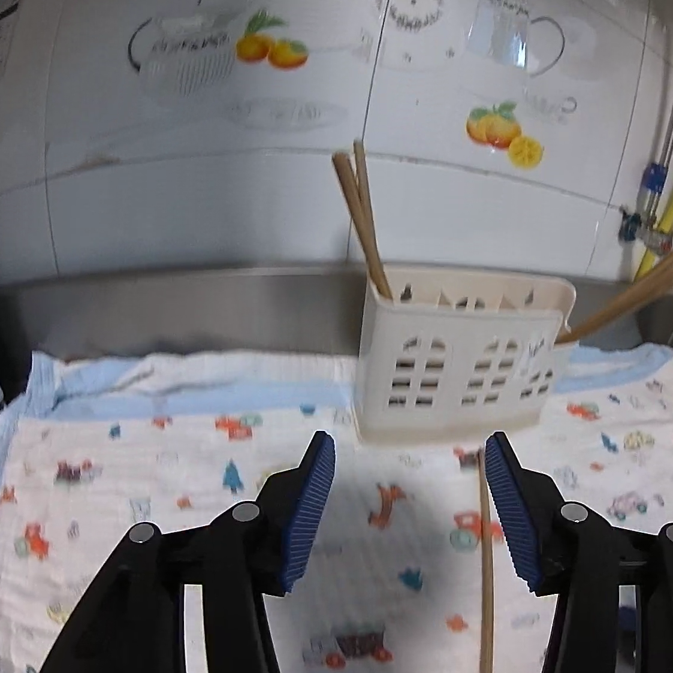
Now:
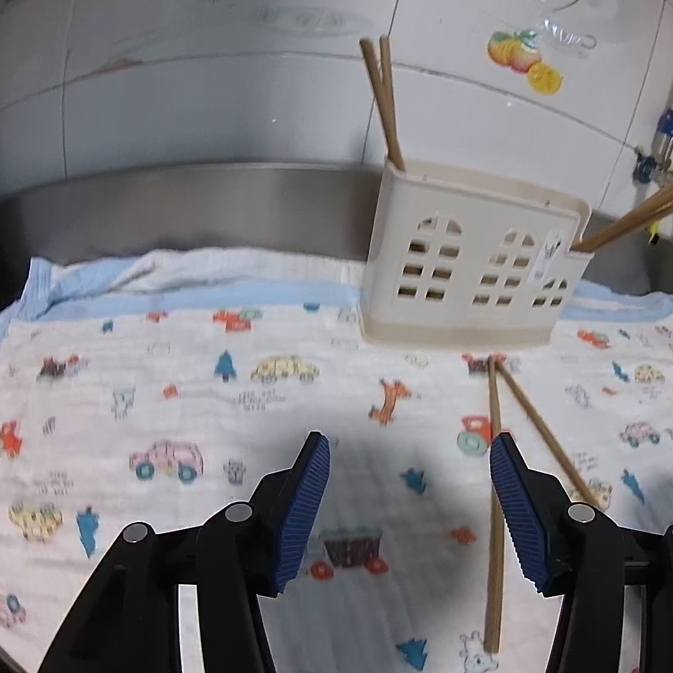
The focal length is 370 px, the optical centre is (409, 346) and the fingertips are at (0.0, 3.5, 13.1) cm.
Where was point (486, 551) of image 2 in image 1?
[478, 635]
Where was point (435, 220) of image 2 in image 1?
[420, 340]
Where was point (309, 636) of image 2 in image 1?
out of view
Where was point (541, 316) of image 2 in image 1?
[529, 403]
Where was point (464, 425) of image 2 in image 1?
[456, 523]
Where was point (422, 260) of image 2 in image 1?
[409, 374]
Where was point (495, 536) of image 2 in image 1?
[485, 621]
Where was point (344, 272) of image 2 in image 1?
[337, 370]
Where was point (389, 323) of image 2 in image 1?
[382, 428]
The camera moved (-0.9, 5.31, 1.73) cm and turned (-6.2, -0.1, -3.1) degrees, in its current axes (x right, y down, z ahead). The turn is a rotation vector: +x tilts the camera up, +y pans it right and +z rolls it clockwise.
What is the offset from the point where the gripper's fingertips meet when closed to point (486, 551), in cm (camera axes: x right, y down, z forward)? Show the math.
Same point in image 1: (478, 635)
Lens distortion: too large to triangulate
Depth ~ 18.8 cm
Right of the camera ~ 4.5 cm
Down from the camera ~ 11.9 cm
Offset = (right, down, depth) - fingertips = (4.5, 11.9, 18.8) - (0.0, 3.5, 13.1) = (4.5, 8.4, 5.7) cm
Between the fingers? no
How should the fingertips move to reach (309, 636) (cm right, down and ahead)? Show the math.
Same point in image 1: out of view, so can't triangulate
Depth ~ 13.3 cm
Right of the camera ~ -4.8 cm
Down from the camera ~ 14.0 cm
Offset = (right, down, depth) - fingertips = (-4.8, 14.0, 13.3) - (0.0, 3.5, 13.1) = (-4.8, 10.5, 0.2) cm
Between the fingers? no
